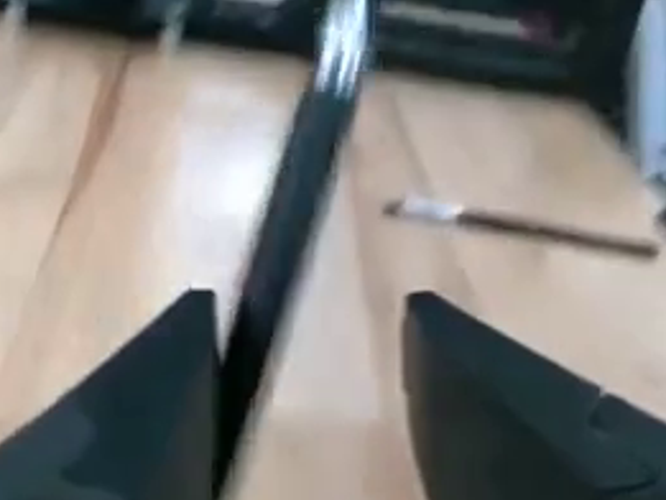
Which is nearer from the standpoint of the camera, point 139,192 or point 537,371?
point 537,371

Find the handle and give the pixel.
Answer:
(284,235)

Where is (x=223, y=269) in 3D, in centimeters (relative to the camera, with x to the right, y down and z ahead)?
(-4.7, 0.8, 35.2)

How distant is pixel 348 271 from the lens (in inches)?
14.71

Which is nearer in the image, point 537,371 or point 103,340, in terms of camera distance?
point 537,371

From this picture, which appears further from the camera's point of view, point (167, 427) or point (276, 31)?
point (276, 31)

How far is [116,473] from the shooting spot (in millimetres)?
62

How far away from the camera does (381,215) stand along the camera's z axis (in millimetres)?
421

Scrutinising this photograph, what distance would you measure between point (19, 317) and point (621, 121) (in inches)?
17.52

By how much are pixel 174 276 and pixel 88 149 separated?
11.5 cm

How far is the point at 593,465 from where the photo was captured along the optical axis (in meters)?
0.067

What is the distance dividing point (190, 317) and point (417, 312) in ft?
0.090

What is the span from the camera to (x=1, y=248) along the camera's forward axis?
329 mm

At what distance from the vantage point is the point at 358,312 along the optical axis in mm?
349

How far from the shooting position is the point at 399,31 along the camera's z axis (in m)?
0.625

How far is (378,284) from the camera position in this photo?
0.369 meters

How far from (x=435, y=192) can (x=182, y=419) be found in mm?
389

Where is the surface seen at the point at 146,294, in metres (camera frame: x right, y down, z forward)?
(-0.075, 0.018, 0.327)
